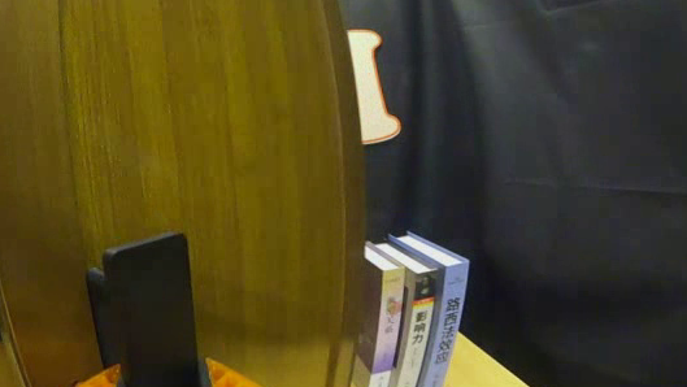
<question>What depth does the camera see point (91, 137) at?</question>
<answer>Point (91, 137) is at a depth of 106 mm.</answer>
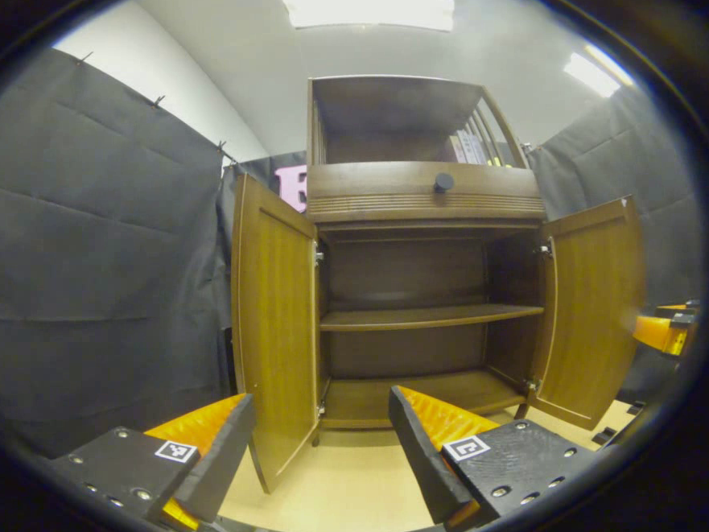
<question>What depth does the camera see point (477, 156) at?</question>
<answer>Point (477, 156) is at a depth of 804 mm.</answer>
